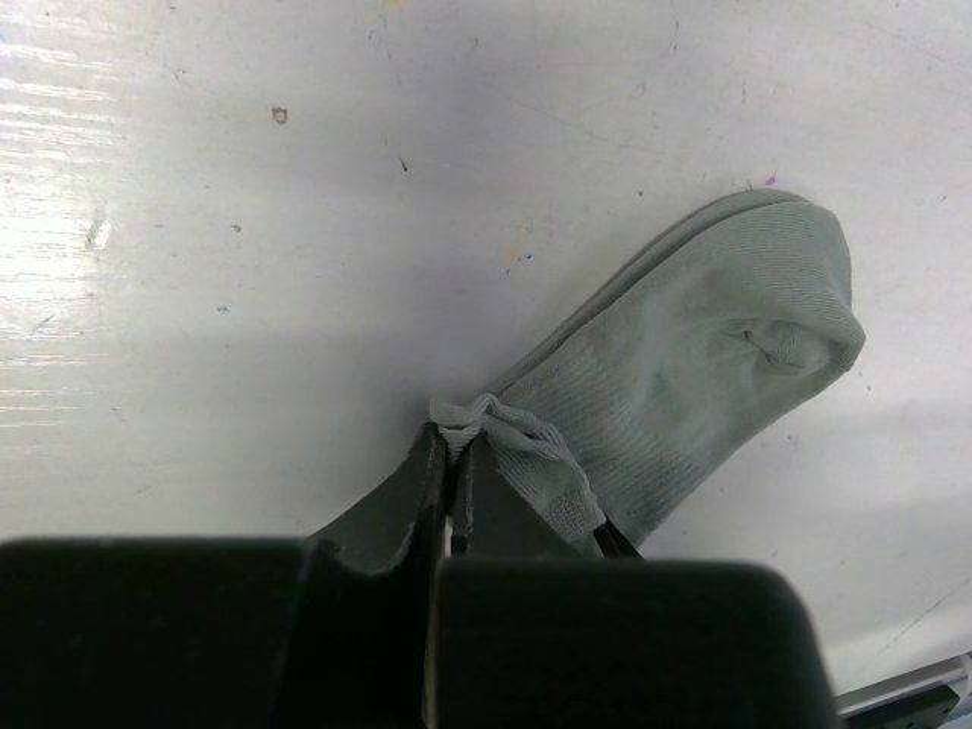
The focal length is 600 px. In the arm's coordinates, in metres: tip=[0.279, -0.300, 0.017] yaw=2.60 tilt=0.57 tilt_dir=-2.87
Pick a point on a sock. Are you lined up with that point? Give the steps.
Sock: at (726, 325)
Going straight down, the gripper lands at: (449, 422)
Error right in the image ≈ 0.080 m
Error up in the image ≈ 0.019 m
Image right, in the arm's axes = (cos(yaw), sin(yaw)) = (cos(2.60), sin(2.60)) = (-0.857, 0.516)
Image up, in the arm's axes = (-sin(yaw), cos(yaw)) = (-0.516, -0.857)
Move = error right × image right + error up × image up = 0.080 × (-0.857, 0.516) + 0.019 × (-0.516, -0.857) = (-0.078, 0.025) m
Target = tip + move = (0.279, -0.300) + (-0.078, 0.025) = (0.201, -0.275) m
Distance to move = √((-0.078)² + 0.025²) = 0.082 m
Lined up (within 0.02 m)? 0.082 ≥ 0.02, so no
